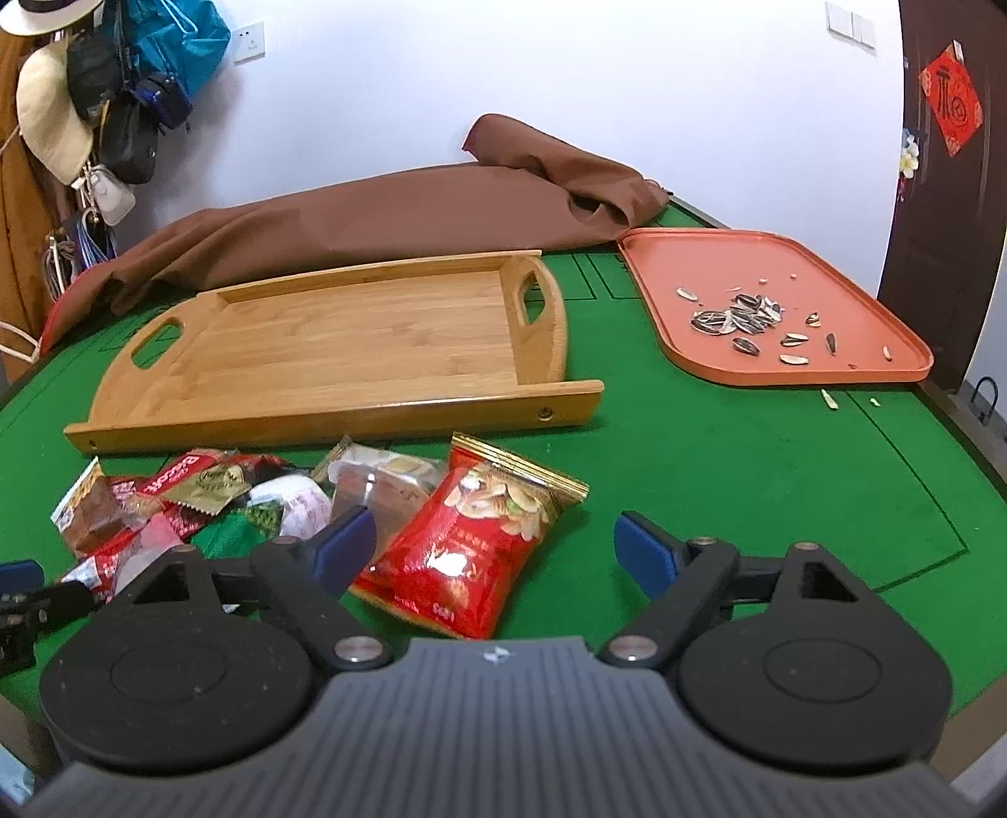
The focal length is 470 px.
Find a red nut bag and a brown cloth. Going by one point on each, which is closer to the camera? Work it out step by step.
Red nut bag: pixel (452, 566), depth ≈ 15.3 cm
Brown cloth: pixel (533, 191), depth ≈ 57.2 cm
Depths: 15.3 < 57.2
Closer to the camera: red nut bag
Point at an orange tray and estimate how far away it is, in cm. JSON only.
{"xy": [704, 262], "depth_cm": 47.1}
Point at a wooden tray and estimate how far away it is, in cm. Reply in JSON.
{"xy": [425, 345], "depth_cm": 32.7}
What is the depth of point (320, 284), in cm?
44.5
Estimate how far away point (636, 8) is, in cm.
71.6
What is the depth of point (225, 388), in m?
0.298
